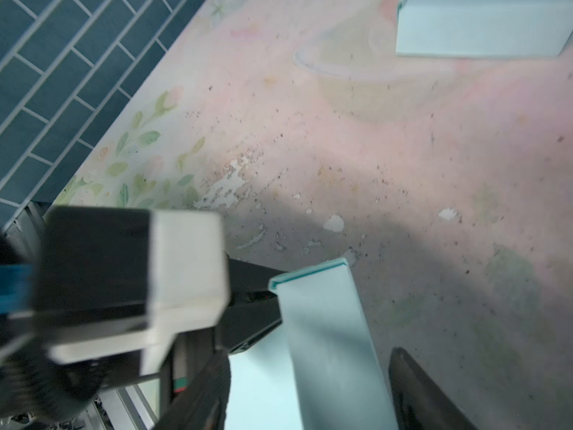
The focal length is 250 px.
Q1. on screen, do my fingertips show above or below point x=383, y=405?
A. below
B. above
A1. B

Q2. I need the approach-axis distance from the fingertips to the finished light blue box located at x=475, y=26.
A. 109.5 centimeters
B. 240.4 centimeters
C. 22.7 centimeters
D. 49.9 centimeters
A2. C

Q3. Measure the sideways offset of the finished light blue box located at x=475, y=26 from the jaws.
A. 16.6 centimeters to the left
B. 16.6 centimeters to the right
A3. B

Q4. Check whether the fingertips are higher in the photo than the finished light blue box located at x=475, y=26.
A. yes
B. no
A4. B

